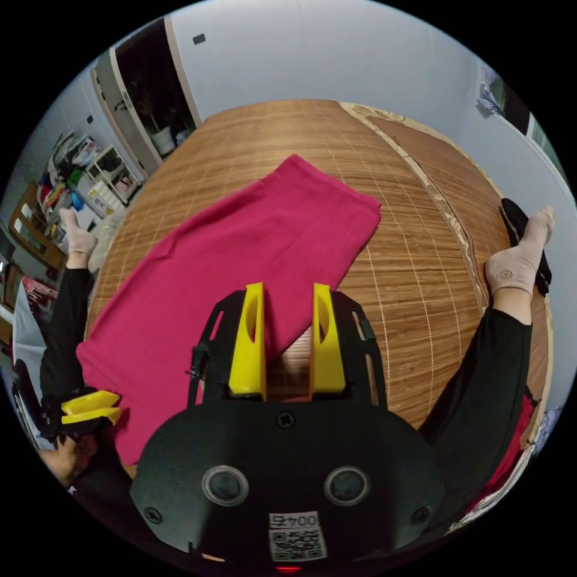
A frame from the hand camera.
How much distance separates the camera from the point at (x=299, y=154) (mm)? Looks like 368 millimetres.
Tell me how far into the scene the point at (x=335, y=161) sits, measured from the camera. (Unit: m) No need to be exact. Roughly 0.35 metres from the viewpoint.
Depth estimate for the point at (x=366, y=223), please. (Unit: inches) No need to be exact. Estimated at 10 inches.
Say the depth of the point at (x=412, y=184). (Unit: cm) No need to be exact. Maybe 31 centimetres.
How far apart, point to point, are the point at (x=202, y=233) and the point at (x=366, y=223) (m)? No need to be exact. About 0.29 metres.
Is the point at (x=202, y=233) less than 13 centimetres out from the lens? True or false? false
